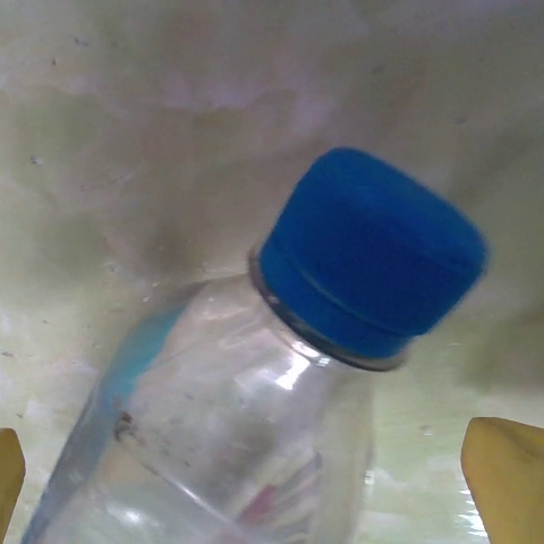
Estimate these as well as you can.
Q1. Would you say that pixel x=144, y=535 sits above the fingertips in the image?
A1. no

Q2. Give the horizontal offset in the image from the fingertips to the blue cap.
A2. 1.6 cm to the right

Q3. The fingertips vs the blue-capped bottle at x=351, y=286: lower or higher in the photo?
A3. lower

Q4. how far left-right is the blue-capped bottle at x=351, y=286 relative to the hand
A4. 1.5 cm to the right

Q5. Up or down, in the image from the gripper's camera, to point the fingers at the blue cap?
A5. up

